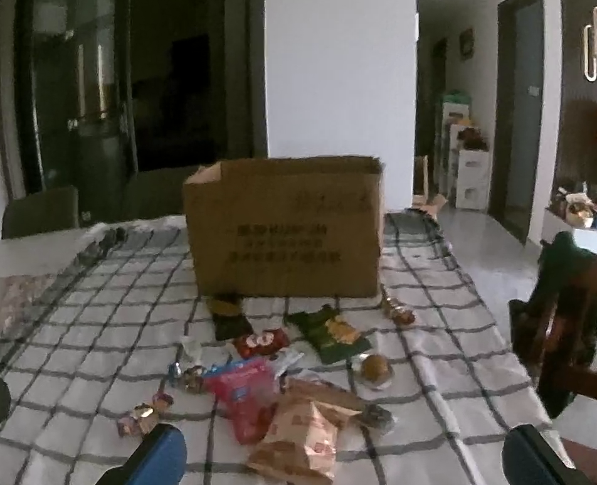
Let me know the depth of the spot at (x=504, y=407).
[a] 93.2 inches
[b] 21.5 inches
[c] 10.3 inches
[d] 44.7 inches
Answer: [c]
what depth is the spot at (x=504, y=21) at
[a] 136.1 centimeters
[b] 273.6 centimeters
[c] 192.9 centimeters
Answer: [b]
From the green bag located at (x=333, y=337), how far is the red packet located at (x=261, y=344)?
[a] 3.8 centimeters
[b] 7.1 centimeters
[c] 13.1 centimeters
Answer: [b]
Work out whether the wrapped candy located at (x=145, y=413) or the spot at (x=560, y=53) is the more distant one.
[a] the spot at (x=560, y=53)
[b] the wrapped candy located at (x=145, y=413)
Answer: [a]
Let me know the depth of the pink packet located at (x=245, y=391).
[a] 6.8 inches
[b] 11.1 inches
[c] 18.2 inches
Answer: [b]
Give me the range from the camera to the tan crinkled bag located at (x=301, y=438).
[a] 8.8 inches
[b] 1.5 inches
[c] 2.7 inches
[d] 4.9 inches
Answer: [a]
